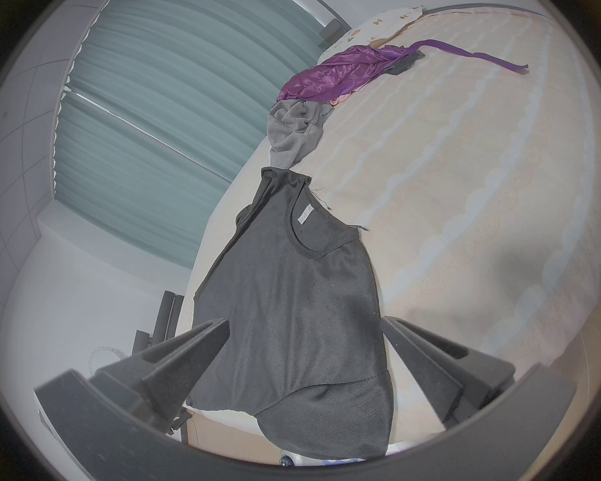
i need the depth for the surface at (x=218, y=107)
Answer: Around 44.2 in
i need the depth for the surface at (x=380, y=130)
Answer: Around 8.2 in
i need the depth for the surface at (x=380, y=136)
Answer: Around 8.1 in
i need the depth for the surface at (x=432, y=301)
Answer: Around 3.9 in
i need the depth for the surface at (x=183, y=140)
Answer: Around 48.3 in
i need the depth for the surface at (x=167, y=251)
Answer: Around 80.6 in
